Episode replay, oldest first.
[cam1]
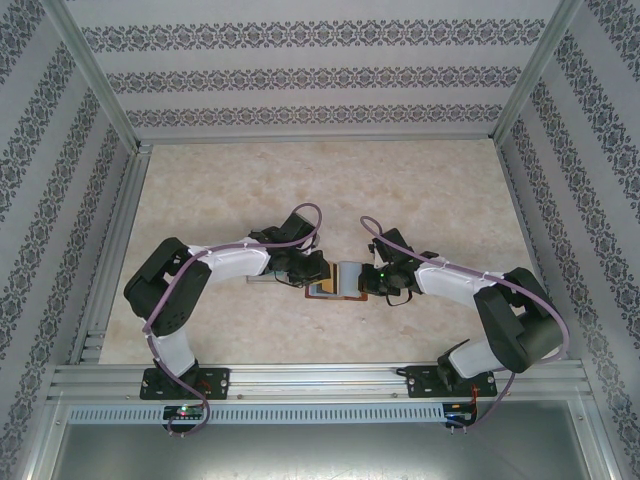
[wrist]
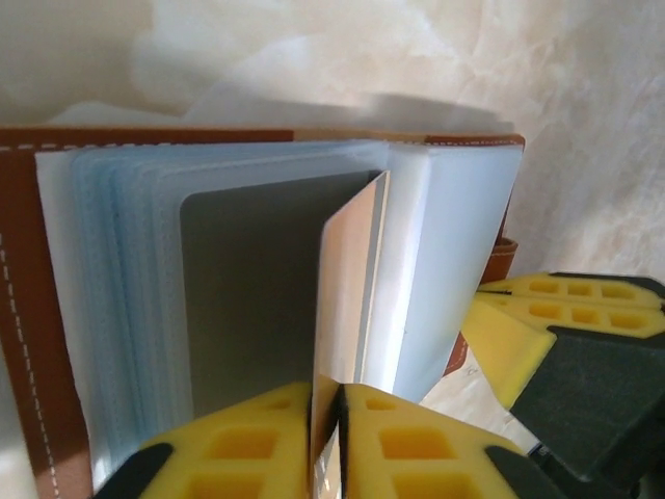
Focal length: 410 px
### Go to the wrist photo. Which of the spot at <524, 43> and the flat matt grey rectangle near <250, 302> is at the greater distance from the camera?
spot at <524, 43>

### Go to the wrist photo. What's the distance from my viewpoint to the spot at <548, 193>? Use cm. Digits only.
19.0

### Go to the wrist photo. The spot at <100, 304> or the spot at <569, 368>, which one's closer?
spot at <100, 304>

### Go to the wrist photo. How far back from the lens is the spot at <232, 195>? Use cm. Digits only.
7.8

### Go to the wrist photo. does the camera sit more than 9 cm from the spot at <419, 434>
no

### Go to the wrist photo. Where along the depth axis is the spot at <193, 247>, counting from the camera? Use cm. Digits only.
7.7

